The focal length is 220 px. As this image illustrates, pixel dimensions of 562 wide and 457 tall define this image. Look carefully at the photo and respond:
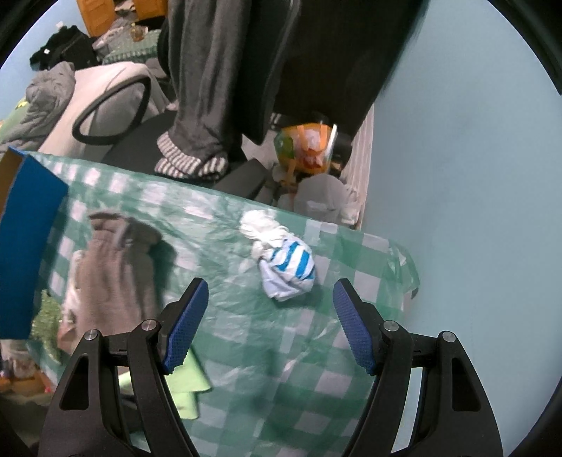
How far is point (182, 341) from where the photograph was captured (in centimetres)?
7.4

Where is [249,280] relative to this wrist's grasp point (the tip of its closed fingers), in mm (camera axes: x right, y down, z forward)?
(-24, 18, 89)

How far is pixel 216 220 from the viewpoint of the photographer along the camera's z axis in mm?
236

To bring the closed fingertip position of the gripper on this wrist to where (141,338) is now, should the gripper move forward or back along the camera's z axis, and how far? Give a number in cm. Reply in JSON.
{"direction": "back", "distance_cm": 6.6}

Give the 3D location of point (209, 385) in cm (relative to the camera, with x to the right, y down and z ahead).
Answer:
(-6.6, 16.7, 18.0)

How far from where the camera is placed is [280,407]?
0.174m

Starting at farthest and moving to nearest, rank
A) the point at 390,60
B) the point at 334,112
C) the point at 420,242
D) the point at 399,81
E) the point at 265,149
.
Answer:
the point at 265,149 > the point at 334,112 > the point at 390,60 > the point at 399,81 > the point at 420,242

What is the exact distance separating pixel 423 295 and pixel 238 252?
0.241 meters

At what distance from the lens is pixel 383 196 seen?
46.5 cm

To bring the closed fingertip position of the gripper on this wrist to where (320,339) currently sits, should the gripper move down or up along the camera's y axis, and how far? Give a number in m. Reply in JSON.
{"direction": "down", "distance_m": 0.079}

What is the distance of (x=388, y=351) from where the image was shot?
0.060 m

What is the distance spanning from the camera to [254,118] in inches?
13.58

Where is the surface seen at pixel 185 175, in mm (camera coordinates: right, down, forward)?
(-206, -126, 480)

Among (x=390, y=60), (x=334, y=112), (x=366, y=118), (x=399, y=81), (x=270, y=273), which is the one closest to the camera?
(x=270, y=273)

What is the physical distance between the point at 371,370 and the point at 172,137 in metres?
0.629

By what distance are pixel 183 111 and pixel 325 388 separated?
0.650m

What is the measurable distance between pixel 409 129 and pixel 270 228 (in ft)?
1.377

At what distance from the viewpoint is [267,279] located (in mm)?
193

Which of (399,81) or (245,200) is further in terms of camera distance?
(399,81)

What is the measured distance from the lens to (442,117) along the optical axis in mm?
247

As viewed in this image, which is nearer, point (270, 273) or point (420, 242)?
point (270, 273)

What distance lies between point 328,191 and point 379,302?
428mm

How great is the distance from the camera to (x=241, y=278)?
0.218 meters

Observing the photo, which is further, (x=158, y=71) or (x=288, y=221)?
(x=158, y=71)

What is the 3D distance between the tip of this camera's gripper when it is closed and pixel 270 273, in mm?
63

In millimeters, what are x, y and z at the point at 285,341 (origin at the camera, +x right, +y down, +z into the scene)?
(13, 115, 200)

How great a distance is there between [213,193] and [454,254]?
0.298 meters
